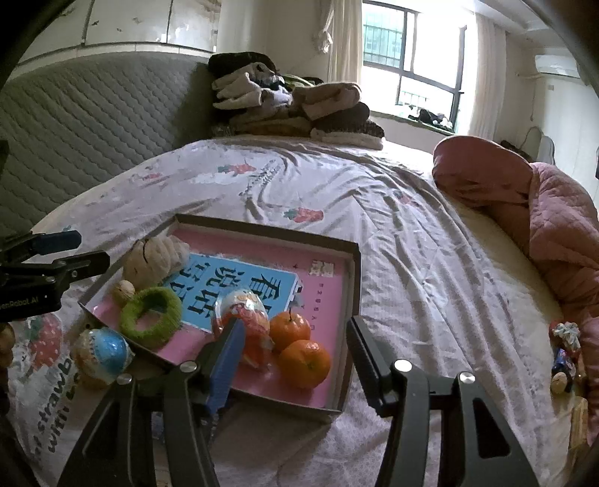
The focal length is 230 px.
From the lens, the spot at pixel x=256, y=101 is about 39.2 in away.
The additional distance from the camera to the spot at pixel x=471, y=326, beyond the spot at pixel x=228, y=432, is 3.3 in.
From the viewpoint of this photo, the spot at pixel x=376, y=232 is 15.3 in away.
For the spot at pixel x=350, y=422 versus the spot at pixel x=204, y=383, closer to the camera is the spot at pixel x=204, y=383.
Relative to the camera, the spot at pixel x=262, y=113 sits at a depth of 42.1 in.
